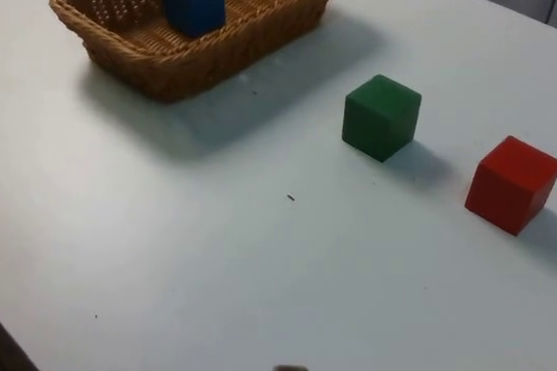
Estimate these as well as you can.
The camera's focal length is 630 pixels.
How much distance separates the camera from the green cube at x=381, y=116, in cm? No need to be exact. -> approx. 55 cm
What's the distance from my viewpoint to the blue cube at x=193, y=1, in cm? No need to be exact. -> approx. 67 cm
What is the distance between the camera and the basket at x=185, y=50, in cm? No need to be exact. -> approx. 58 cm
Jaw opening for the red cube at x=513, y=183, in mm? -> approx. 66 mm
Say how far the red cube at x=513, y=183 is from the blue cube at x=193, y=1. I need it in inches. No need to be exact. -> approx. 15 in
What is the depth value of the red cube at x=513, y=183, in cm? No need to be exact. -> approx. 50 cm
